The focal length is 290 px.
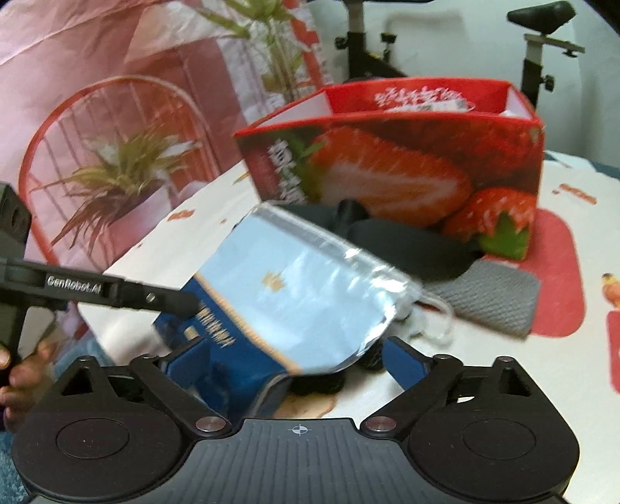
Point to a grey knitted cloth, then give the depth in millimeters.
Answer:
[492,299], 165 millimeters

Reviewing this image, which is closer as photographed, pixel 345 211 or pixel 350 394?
pixel 350 394

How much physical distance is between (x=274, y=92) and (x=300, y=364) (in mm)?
724

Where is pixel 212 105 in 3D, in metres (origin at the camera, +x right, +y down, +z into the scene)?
(-0.184, -0.362, 0.541)

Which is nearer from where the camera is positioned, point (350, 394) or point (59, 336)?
point (350, 394)

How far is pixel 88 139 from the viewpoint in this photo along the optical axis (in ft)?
1.190

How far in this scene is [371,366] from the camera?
7.01 inches

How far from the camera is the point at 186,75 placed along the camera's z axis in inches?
18.41

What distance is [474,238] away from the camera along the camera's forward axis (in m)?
0.224

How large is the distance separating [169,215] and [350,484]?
0.577 meters

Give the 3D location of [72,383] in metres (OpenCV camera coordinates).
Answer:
(-0.069, 0.034, 0.064)

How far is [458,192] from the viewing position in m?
0.205

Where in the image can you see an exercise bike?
(533, 52)

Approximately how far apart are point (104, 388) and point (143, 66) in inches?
23.04

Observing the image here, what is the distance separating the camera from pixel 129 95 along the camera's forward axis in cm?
39.4

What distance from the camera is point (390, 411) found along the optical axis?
0.061 meters

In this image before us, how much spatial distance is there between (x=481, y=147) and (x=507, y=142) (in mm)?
22

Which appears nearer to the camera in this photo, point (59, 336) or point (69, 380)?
point (69, 380)

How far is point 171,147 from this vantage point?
502 millimetres
